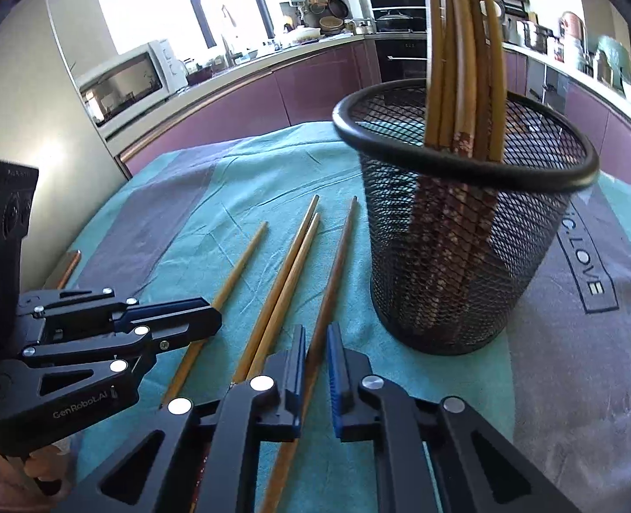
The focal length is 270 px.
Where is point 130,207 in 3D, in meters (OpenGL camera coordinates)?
(-0.261, 0.073, -0.303)

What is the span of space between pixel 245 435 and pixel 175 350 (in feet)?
0.377

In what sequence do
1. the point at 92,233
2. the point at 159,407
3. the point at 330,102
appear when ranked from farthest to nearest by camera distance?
the point at 330,102 > the point at 92,233 > the point at 159,407

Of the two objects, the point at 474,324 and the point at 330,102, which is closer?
the point at 474,324

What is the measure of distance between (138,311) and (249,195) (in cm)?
14.7

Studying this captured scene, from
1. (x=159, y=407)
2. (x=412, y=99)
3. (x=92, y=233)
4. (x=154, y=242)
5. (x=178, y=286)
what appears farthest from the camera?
(x=92, y=233)

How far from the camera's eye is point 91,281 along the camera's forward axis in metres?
0.222

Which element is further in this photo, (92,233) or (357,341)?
(92,233)

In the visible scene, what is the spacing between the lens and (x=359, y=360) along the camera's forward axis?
9.3cm

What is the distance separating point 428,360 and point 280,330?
7.8 centimetres

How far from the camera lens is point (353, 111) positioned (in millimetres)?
80

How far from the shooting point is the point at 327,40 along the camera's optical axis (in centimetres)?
121.6

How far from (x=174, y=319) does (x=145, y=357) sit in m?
0.031

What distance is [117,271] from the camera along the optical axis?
21.7 cm

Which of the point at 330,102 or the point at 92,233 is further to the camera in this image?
the point at 330,102

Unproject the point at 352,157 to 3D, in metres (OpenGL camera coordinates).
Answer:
(0.034, 0.092, -0.233)

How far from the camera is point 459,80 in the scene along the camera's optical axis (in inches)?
3.05

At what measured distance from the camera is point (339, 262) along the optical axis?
0.159 m

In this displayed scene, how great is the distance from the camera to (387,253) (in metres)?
0.096

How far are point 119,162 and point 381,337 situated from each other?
69.8cm

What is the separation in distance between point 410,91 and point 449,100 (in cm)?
1.8

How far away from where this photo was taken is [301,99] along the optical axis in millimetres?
1129

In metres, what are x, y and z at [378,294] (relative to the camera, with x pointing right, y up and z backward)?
(0.031, -0.018, -0.126)
